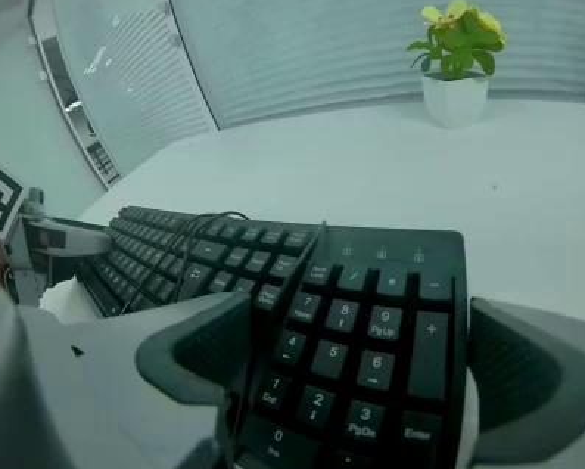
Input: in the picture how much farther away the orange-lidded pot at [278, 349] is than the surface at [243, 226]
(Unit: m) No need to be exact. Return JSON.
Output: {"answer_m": null}
Input: Give the depth of the white pot at [456, 101] relative to the camera. (Unit: m) No need to be exact. Return JSON.
Output: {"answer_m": 0.18}
Input: depth check: the surface at [357, 157] beyond the surface at [212, 164]? Return JSON.
Output: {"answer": false}
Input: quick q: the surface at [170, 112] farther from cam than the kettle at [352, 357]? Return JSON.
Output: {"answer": null}
Input: At what distance from the camera does the surface at [451, 310] appear, in m? No need to be exact. Return JSON.
Output: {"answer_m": 0.09}
